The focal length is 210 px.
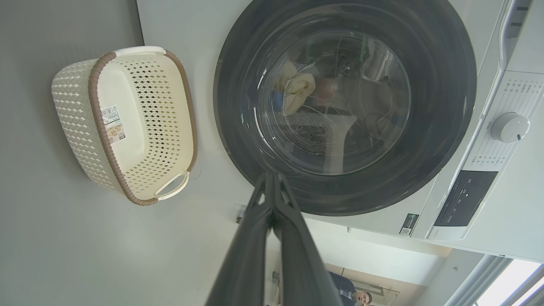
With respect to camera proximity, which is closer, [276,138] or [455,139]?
[455,139]

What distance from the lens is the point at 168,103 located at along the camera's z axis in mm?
479

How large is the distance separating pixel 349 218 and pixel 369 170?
139 mm

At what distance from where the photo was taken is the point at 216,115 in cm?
44.6

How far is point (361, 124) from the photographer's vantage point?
449 millimetres

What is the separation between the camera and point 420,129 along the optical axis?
37.8 cm

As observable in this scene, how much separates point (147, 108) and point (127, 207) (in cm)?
26.2

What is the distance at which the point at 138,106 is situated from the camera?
488 millimetres

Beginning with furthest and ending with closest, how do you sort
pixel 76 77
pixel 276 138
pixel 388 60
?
pixel 276 138
pixel 388 60
pixel 76 77

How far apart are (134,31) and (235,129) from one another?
349mm

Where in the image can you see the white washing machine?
(516,205)

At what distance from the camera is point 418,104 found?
0.366 meters

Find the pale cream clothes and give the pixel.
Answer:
(297,88)

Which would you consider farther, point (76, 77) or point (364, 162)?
point (364, 162)

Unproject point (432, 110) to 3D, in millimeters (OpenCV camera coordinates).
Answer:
(283, -75, 357)

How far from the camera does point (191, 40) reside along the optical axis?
0.425m

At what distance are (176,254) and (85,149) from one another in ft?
1.941

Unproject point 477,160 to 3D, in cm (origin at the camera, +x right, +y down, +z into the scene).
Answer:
(40.7, 1.5, 39.6)

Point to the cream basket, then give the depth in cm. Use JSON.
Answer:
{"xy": [82, 123], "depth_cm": 28.6}

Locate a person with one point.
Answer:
(361,296)

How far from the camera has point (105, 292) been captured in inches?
19.12
